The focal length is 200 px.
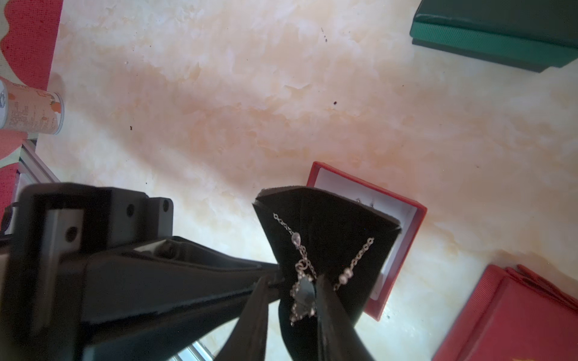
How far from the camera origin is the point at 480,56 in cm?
14.0

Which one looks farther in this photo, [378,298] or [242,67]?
[242,67]

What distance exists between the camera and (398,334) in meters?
0.163

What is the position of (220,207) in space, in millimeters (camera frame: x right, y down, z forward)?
(-79, 35, 230)

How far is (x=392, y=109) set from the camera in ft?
0.539

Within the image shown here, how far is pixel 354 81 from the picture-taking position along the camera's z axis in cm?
17.6

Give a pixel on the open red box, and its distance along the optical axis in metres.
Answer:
(404, 249), 0.153 metres

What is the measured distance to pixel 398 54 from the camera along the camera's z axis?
0.163m

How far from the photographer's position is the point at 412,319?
0.523 ft

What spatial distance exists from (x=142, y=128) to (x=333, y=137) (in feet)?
0.879

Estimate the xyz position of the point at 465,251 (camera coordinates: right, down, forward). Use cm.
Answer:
(12.8, 5.2, 14.7)

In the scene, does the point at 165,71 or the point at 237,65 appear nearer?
the point at 237,65

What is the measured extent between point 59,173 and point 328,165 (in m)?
0.504

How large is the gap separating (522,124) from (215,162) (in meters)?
0.262

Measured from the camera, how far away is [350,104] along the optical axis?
0.579 ft

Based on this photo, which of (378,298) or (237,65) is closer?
(378,298)

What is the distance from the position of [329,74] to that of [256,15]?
104 mm

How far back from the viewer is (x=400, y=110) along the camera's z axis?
0.162m

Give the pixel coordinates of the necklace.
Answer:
(357, 259)
